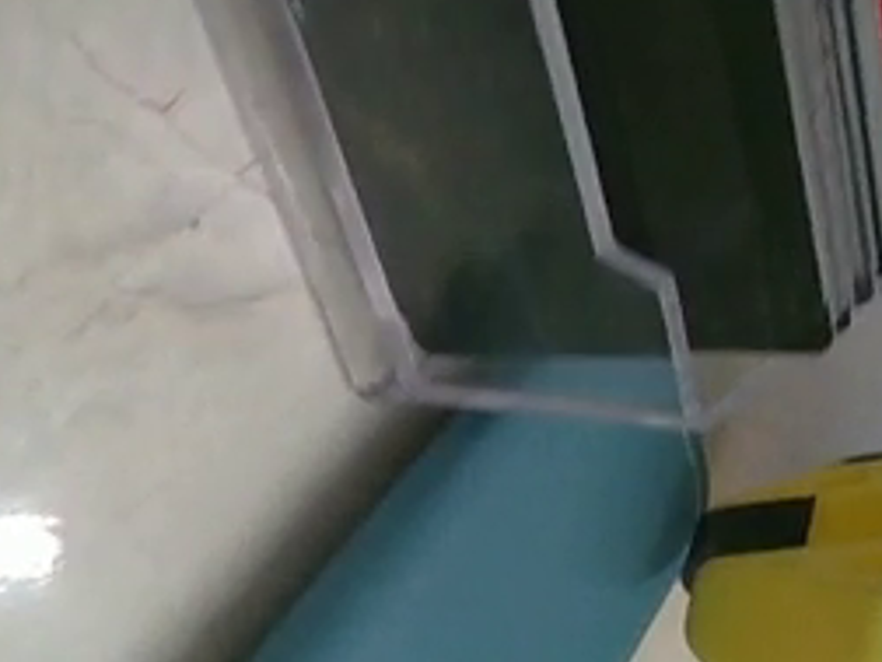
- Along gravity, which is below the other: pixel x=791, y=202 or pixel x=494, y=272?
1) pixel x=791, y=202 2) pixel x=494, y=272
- 2
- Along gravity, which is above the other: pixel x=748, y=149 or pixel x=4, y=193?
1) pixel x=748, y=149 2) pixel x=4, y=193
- 1
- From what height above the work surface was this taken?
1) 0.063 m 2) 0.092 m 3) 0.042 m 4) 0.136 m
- 4
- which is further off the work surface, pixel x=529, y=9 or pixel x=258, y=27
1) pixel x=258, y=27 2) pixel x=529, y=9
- 2
